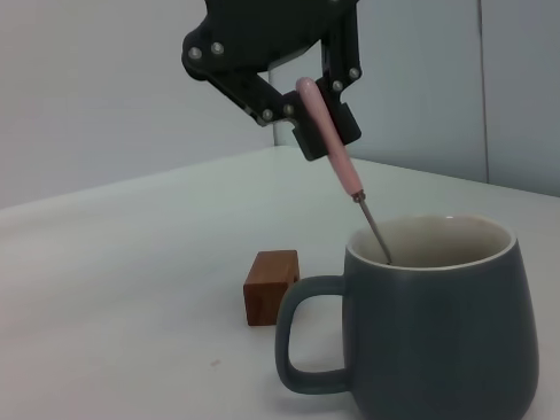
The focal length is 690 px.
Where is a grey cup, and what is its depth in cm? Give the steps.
Location: (442, 342)
Edges: (277, 321), (534, 321)
Span in pixels = 534 - 277 = 257 px
Actual span ≈ 12.0 cm
Distance from the camera = focal length × actual span / span in pixels = 690 × 12.0 / 257 = 32.2 cm
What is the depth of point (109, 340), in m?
0.462
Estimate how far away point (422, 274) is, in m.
0.297
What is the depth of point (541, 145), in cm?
70.0
